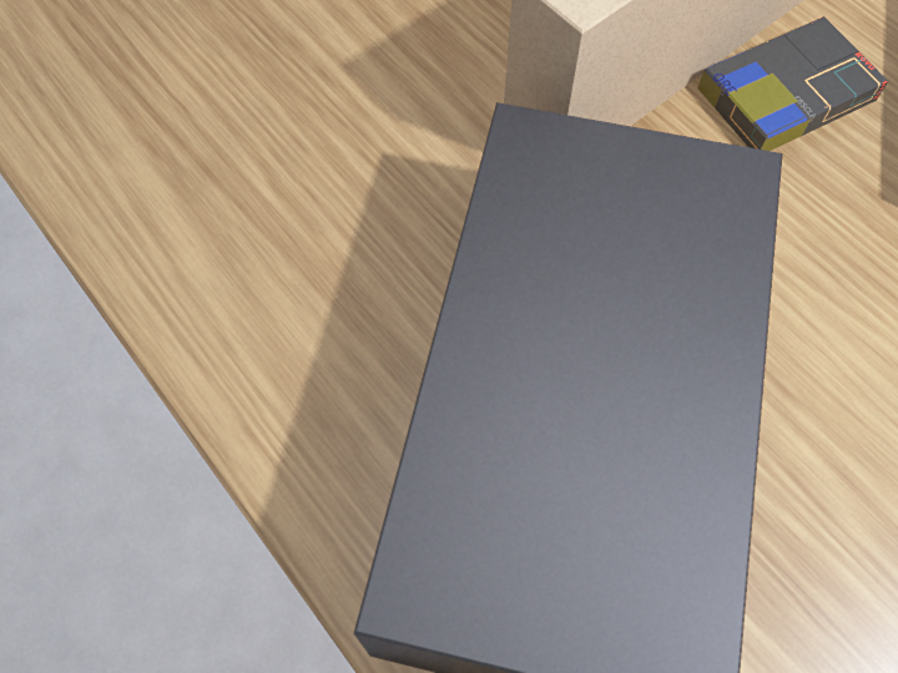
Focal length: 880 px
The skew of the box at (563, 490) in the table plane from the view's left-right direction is 77 deg.
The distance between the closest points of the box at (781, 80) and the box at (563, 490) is 42 mm.
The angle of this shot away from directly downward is 26 deg.
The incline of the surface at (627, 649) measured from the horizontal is 0 deg.
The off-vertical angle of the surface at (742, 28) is 0 deg.
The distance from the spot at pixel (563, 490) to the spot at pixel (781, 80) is 221 mm.
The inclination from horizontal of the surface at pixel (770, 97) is 0 deg.
